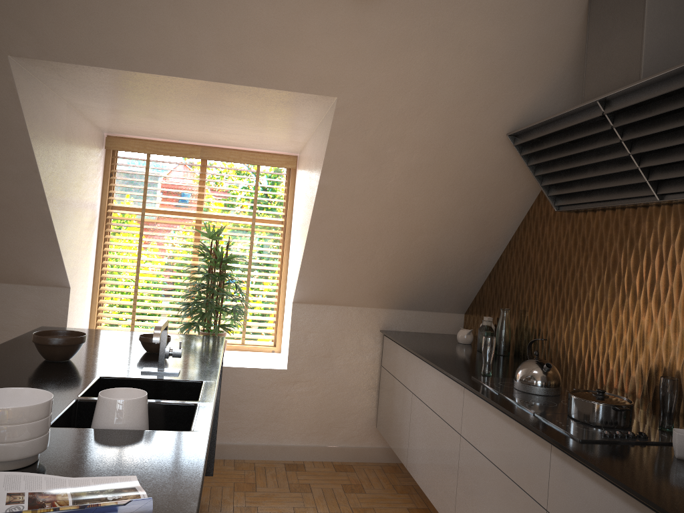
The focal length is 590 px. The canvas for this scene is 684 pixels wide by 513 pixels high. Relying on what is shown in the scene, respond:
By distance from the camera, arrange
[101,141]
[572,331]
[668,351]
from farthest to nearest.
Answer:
[101,141] > [572,331] > [668,351]

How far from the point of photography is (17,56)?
8.43 feet

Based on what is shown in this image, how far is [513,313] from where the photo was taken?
3559 millimetres

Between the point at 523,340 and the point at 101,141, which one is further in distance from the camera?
the point at 101,141

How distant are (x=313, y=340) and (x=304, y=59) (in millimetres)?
2123

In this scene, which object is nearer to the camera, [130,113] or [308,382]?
[130,113]

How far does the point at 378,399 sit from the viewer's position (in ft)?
13.6

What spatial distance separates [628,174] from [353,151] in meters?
1.30

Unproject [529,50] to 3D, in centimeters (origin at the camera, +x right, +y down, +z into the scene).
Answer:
(84, -81, 266)

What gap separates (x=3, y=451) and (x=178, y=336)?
1.98 m

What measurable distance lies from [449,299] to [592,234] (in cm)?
148

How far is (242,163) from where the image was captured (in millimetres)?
4724

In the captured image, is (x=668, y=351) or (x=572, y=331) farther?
(x=572, y=331)

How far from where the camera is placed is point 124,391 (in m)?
1.85

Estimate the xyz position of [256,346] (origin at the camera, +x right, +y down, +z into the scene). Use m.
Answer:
(-0.67, 0.91, 4.67)

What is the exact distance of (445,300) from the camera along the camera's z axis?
13.7 ft

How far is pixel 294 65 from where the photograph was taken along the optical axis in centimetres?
266

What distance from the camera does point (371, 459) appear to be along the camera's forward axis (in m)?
4.16

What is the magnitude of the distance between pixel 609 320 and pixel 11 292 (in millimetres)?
3507

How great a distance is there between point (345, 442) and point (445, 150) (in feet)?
7.32

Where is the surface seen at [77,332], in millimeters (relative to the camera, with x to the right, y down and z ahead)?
(-1149, 439, 2575)

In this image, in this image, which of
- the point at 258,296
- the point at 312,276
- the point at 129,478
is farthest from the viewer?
the point at 258,296

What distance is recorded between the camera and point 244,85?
2737mm
